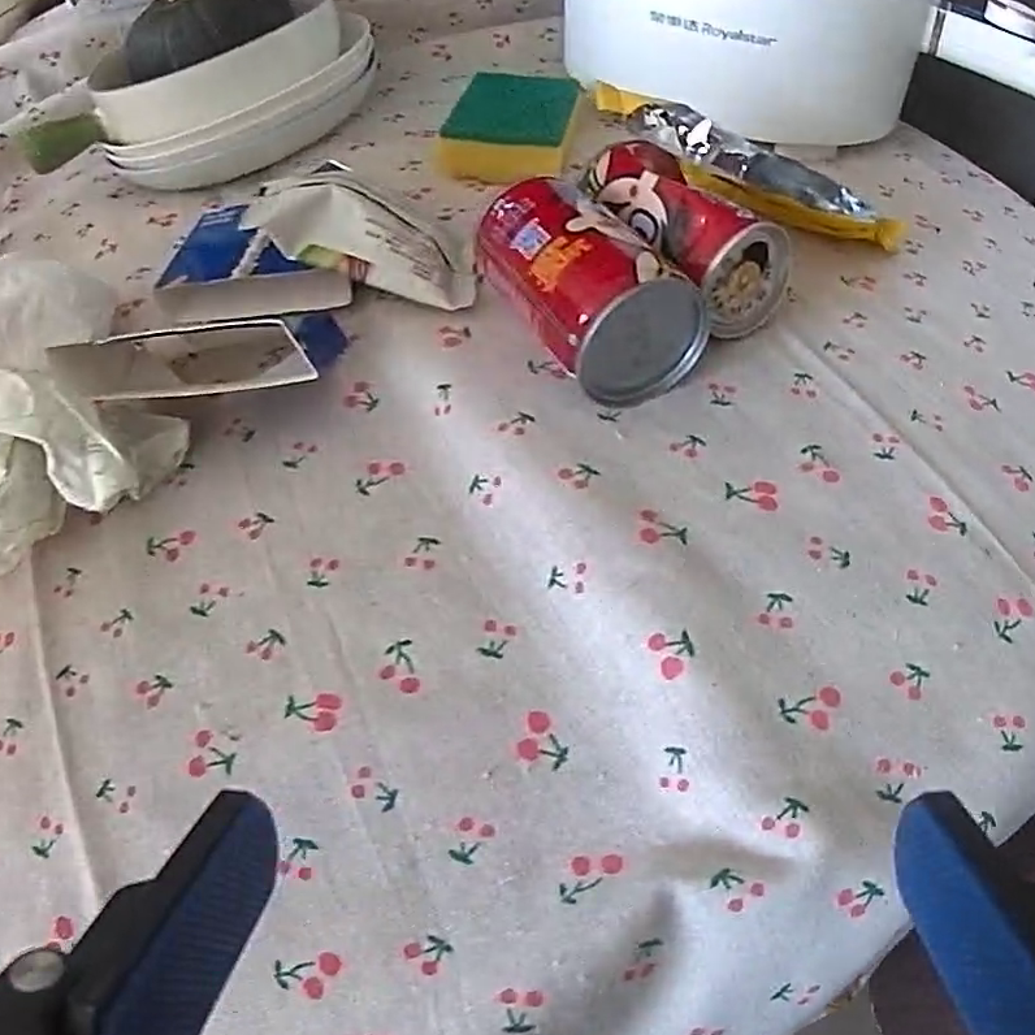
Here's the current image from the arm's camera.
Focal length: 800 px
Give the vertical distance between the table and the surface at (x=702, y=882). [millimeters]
17 mm
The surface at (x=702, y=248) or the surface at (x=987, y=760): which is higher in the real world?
the surface at (x=702, y=248)
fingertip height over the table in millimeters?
77 mm
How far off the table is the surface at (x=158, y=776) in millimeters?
0 mm
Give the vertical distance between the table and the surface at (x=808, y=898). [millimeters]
16 mm
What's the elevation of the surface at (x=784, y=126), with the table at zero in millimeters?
22 mm
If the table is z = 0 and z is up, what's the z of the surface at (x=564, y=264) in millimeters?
53 mm
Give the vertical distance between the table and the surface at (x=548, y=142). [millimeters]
29 mm
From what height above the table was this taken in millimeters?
207 mm
